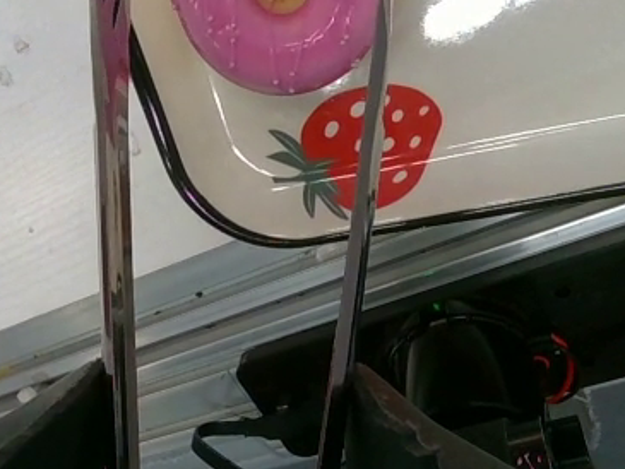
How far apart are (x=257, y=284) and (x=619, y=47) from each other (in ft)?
0.547

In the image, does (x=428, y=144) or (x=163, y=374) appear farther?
(x=163, y=374)

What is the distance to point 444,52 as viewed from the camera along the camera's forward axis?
24.0 cm

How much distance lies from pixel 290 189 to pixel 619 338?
0.155 metres

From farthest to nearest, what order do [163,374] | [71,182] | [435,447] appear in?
[163,374] > [71,182] > [435,447]

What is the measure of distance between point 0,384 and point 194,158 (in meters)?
0.192

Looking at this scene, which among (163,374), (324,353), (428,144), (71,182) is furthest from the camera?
(163,374)

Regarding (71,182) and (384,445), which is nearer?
(384,445)

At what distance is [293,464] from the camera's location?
35.8 centimetres

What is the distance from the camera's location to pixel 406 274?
0.297m

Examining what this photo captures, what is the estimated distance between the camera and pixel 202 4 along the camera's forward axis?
8.11 inches

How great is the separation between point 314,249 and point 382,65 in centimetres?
9.1

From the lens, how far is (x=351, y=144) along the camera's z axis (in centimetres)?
25.8

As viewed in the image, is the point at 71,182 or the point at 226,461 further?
the point at 226,461

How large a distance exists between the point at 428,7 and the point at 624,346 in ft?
0.548

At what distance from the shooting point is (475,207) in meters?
0.256

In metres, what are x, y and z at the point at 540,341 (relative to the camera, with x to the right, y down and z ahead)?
(0.098, 0.046, 0.294)

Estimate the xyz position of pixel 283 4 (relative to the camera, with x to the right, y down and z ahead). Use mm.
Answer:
(-9, -68, 206)

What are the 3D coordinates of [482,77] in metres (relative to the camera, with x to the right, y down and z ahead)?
(0.058, -0.053, 0.243)

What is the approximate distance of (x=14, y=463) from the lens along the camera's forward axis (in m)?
0.084

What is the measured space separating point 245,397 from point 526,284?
0.488 feet

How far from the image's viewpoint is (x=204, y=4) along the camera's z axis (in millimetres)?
206

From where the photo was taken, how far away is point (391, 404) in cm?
11.6
